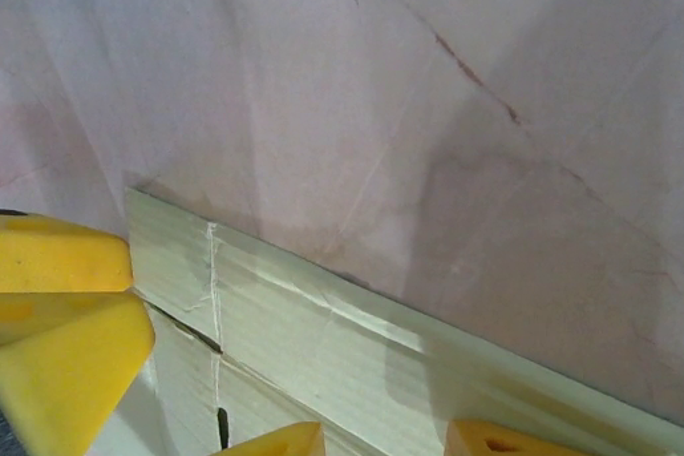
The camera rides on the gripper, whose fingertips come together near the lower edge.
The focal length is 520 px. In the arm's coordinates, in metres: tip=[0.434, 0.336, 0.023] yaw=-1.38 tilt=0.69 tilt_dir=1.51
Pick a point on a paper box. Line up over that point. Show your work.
Paper box: pixel (331, 331)
Where the gripper would land: (420, 422)
Gap right in the picture: about -0.023 m
Gap up in the picture: about 0.014 m
Picture right, in the arm's axes = (cos(yaw), sin(yaw)) = (cos(-1.38), sin(-1.38)) = (0.190, -0.982)
Picture up, in the arm's axes = (-sin(yaw), cos(yaw)) = (0.982, 0.190)
Move = gap right * picture right + gap up * picture up = -0.023 * (0.190, -0.982) + 0.014 * (0.982, 0.190) = (0.009, 0.025) m
Target = tip + move = (0.434, 0.336) + (0.009, 0.025) = (0.443, 0.361) m
Distance to move = sqrt(0.009^2 + 0.025^2) = 0.027 m
Lined up before the move (within 0.02 m)? 0.027 >= 0.02, so no
